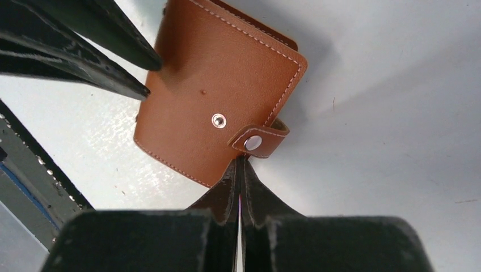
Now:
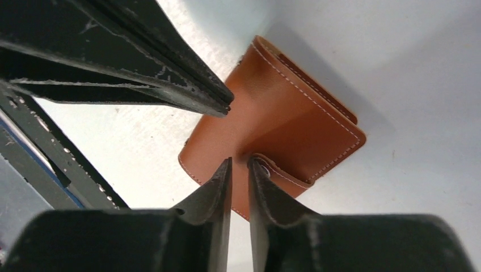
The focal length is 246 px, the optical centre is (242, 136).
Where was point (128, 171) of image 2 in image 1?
[69, 139]
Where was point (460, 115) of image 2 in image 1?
[394, 52]
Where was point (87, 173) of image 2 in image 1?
[24, 143]
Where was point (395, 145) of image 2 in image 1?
[334, 90]
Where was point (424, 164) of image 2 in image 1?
[364, 110]
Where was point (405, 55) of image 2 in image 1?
out of view
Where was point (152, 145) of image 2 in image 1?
[92, 104]
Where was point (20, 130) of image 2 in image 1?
out of view
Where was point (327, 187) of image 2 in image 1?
hidden
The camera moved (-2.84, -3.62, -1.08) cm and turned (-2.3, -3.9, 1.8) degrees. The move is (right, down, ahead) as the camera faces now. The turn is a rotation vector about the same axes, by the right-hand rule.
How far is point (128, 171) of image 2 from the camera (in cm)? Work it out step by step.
Match in image 1: (69, 139)
Lens distortion: small
With the camera's turn undone = (69, 139) rotated by (2.3, 3.9, -1.8) degrees = (93, 134)
Shift in y = 134 - 171 = -37 px
Pixels from centre = 134 - 136 = -2 px
Depth = (focal length * move down - pixels from centre * move ahead) / shift = (246 * (-3.62) - (-2) * (-1.08)) / (-37) = (-890.52 - 2.16) / (-37) = -892.68 / (-37) = 24.1 cm
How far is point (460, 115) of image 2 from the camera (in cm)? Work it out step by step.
Match in image 1: (394, 52)
Lens distortion: small
With the camera's turn undone = (394, 52) rotated by (2.3, 3.9, -1.8) degrees = (418, 31)
Shift in y = 31 - 115 = -84 px
Pixels from centre = 31 - 136 = -105 px
Depth = (focal length * move down - pixels from centre * move ahead) / shift = (246 * (-3.62) - (-105) * (-1.08)) / (-84) = (-890.52 - 113.4) / (-84) = -1003.92 / (-84) = 12.0 cm
